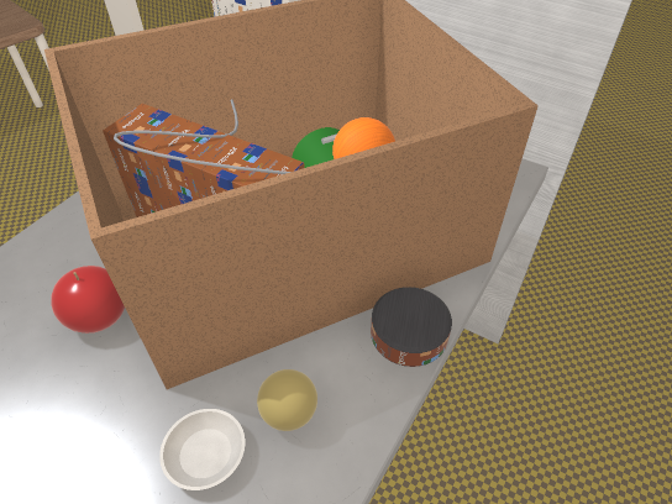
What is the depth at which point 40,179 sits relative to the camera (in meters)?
1.961

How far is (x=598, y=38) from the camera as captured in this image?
0.853m

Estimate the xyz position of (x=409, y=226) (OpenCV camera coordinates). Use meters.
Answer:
(0.074, -0.025, 0.545)

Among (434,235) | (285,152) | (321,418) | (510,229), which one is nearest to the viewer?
(321,418)

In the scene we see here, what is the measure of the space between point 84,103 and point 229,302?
0.304 m

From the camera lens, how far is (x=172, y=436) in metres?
0.507

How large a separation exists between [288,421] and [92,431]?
195mm

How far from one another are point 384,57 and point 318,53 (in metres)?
0.093

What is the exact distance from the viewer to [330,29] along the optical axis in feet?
2.261

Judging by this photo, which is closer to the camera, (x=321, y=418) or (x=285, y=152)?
(x=321, y=418)

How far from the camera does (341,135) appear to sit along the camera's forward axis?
19.82 inches

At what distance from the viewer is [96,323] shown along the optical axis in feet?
1.869

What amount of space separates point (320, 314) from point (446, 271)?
16.2 cm

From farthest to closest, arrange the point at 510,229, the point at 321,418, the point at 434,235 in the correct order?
the point at 510,229 > the point at 434,235 > the point at 321,418

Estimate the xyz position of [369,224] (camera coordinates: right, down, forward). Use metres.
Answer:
(0.032, -0.026, 0.516)

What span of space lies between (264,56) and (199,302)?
344 mm

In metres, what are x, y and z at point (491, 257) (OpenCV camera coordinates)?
(0.190, 0.007, 0.660)

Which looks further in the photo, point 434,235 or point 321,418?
point 434,235

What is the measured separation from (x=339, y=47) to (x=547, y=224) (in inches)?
51.06

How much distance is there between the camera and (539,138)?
1018 mm

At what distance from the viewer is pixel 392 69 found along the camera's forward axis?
2.377 ft

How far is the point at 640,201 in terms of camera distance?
6.101 ft
